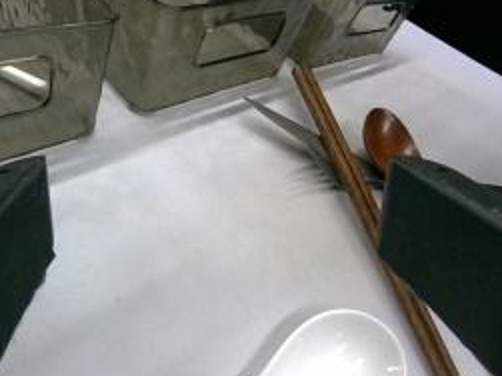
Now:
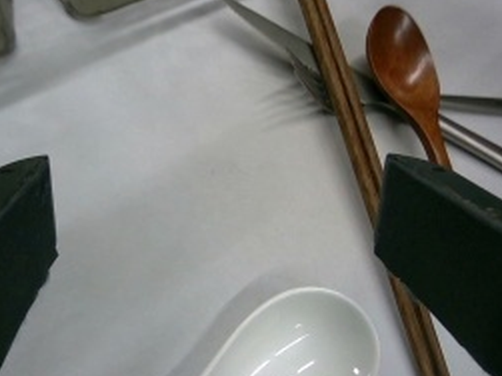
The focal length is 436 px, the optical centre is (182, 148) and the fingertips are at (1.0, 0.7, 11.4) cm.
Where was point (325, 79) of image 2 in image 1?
[333, 160]
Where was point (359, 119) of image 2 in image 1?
[364, 190]
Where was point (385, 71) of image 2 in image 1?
[381, 156]
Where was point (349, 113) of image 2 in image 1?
[355, 185]
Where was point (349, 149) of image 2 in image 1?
[359, 212]
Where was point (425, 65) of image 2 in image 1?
[411, 151]
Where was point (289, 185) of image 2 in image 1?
[313, 239]
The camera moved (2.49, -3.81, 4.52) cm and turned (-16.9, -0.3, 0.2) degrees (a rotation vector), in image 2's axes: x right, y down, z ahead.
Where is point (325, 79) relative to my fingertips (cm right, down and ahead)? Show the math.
Same point in image 1: (333, 160)
Lens distortion: small
Without the rotation = (333, 160) rotated by (16.9, 0.3, -0.2) degrees = (341, 28)
Parallax in y = 28 - 79 = -51 px
Pixels from centre = 28 - 148 = -120 px
Depth = (focal length × move down - pixels from centre × move ahead) / parallax = (436 × (-3.81) - (-120) × 4.52) / (-51) = (-1661.16 - (-542.4)) / (-51) = -1118.76 / (-51) = 21.9 cm
Right of the camera = (x - centre x) × depth / focal length = (325 - 182) × 21.9 / 436 = 7.2 cm
Down from the camera = (y - centre y) × depth / focal length = (79 - 148) × 21.9 / 436 = -3.5 cm
From the fingertips = (right, down, depth) - fingertips = (7.2, -3.5, 21.9) - (1.0, 0.7, 11.4) = (6.2, -4.2, 10.5) cm
Between the fingers? no
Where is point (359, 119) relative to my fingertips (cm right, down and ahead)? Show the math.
Same point in image 1: (364, 190)
Lens distortion: small
Without the rotation = (364, 190) rotated by (16.9, 0.3, -0.2) degrees = (369, 59)
Parallax in y = 59 - 119 = -60 px
Pixels from centre = 59 - 148 = -89 px
Depth = (focal length × move down - pixels from centre × move ahead) / parallax = (436 × (-3.81) - (-89) × 4.52) / (-60) = (-1661.16 - (-402.28)) / (-60) = -1258.88 / (-60) = 21.0 cm
Right of the camera = (x - centre x) × depth / focal length = (359 - 182) × 21.0 / 436 = 8.5 cm
Down from the camera = (y - centre y) × depth / focal length = (119 - 148) × 21.0 / 436 = -1.4 cm
From the fingertips = (right, down, depth) - fingertips = (8.5, -1.4, 21.0) - (1.0, 0.7, 11.4) = (7.5, -2.1, 9.6) cm
Between the fingers? no
